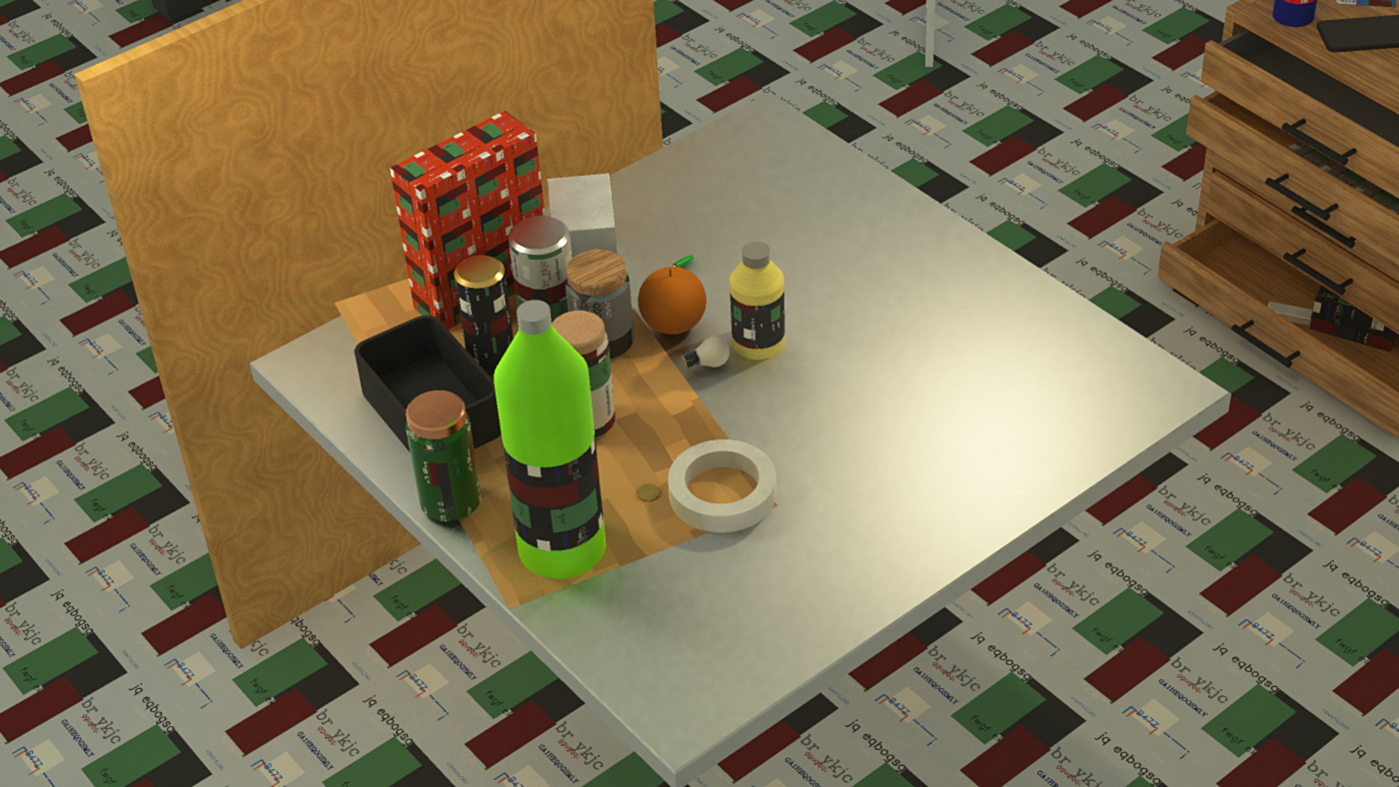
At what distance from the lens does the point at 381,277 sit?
9.366ft

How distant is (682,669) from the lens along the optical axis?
2.093 metres

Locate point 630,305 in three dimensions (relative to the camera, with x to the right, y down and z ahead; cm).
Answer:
(-7.5, -9.5, 239.1)

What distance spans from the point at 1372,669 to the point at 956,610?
0.555m

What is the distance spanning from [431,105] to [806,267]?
1.828 feet

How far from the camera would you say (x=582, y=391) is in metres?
2.044

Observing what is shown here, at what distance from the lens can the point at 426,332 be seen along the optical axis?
2.405m

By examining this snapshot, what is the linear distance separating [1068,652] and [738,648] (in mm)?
997

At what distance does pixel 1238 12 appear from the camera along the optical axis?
326.7cm

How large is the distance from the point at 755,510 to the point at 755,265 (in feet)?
0.919

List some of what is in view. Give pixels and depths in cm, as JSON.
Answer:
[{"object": "bulb", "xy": [706, 354], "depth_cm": 238.1}, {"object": "can", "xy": [484, 310], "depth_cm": 233.4}]

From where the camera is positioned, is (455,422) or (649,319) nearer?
(455,422)

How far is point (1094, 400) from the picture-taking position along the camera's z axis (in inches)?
92.07

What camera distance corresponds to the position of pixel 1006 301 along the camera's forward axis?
2462 mm

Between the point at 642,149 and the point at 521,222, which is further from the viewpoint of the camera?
the point at 642,149

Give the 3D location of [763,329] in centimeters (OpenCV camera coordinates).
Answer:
(6.9, -6.9, 237.9)

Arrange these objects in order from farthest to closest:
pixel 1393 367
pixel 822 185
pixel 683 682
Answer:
pixel 1393 367 → pixel 822 185 → pixel 683 682

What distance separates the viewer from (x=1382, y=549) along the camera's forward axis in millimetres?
3099
